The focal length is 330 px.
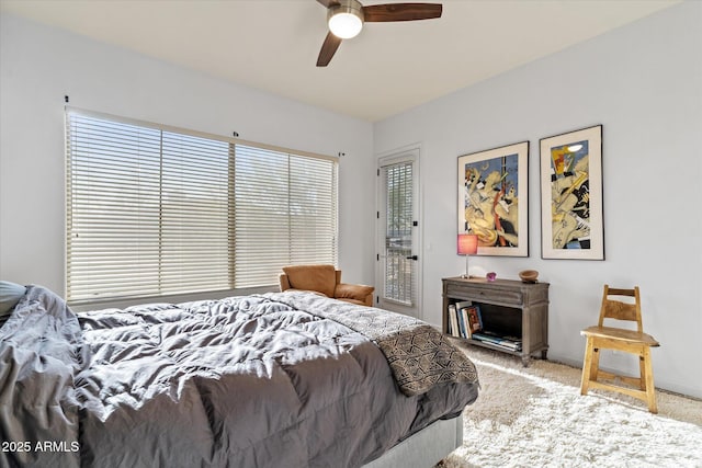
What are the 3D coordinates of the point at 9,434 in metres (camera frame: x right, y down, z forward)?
(-0.76, 0.44, 0.74)

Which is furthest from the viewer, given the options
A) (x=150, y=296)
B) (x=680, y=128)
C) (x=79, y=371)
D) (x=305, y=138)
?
(x=305, y=138)

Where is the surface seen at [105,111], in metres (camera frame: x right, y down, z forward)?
(-2.29, -1.15, 3.11)

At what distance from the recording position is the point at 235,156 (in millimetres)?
3896

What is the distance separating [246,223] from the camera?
395 cm

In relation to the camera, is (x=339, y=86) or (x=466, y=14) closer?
(x=466, y=14)

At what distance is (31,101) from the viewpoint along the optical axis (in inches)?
110

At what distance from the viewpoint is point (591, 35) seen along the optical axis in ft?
9.55

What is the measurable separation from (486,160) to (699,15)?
1811 millimetres

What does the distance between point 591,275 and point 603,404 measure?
111cm

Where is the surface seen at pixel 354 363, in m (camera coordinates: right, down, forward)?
(0.02, 0.51, 1.32)

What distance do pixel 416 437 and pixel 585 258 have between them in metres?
2.41

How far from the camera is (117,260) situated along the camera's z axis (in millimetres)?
3178

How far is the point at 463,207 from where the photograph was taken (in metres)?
3.90

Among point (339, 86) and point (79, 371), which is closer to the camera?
point (79, 371)

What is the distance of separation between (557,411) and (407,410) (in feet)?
4.79

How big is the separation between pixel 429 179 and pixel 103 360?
12.5ft

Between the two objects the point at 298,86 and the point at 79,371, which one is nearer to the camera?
the point at 79,371

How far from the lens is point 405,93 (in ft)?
13.4

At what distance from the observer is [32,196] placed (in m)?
2.78

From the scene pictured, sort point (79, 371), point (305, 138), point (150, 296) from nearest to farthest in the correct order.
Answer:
point (79, 371)
point (150, 296)
point (305, 138)

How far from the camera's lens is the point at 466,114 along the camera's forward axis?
3.92m

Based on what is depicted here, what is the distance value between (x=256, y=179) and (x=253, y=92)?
3.39ft
